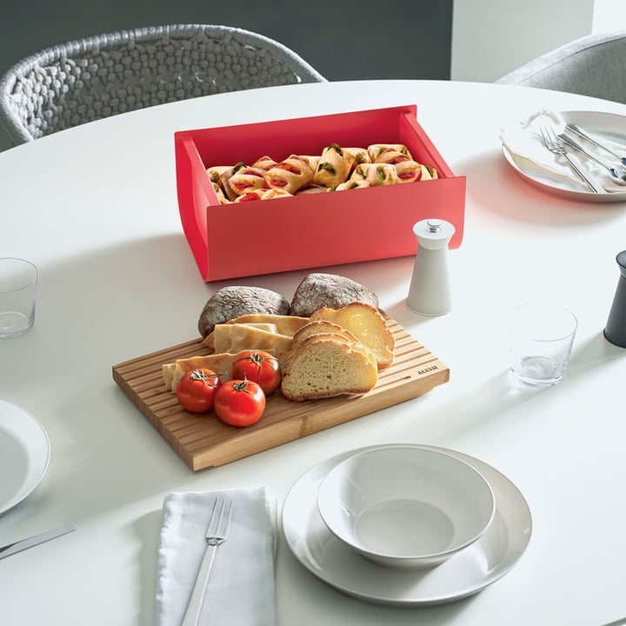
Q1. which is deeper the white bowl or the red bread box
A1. red bread box

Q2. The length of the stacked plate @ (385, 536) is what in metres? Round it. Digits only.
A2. 0.3

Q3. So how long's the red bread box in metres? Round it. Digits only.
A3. 0.4

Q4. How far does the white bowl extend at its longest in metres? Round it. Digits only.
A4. 0.2

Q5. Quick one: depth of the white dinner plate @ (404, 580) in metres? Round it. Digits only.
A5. 1.4

